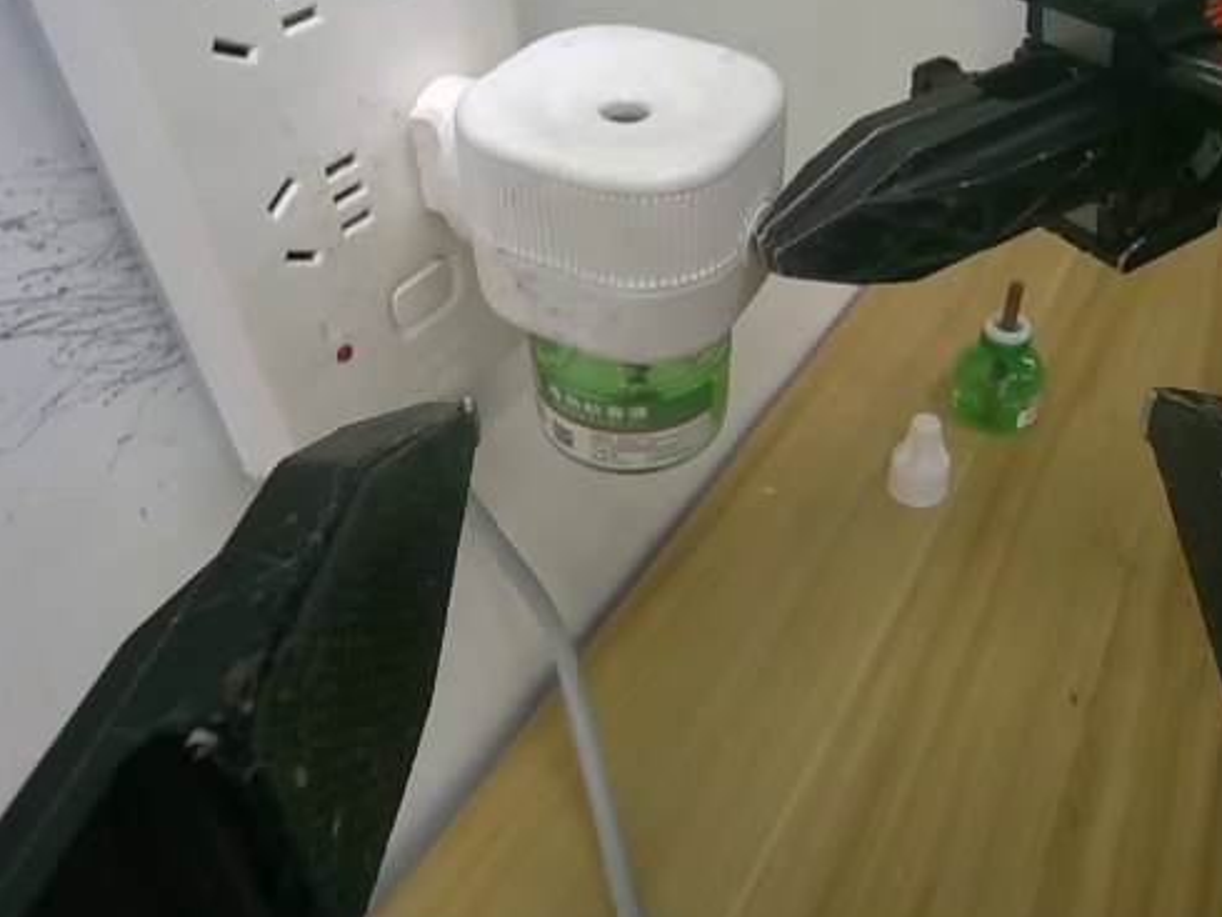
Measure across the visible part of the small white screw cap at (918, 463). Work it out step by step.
True size ≈ 4.3 cm
Edges: (918, 413), (918, 508)
Size in pixels = 508 - 413 = 95 px
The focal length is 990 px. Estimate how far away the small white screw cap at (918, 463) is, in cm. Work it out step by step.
Distance = focal length · true size / size in pixels = 990 · 4.3 / 95 = 44.8 cm
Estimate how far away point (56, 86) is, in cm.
16.8
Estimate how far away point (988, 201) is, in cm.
17.9
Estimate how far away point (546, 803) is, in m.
0.337
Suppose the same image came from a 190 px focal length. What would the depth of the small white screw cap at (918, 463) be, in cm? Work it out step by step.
Distance = focal length · true size / size in pixels = 190 · 4.3 / 95 = 8.6 cm
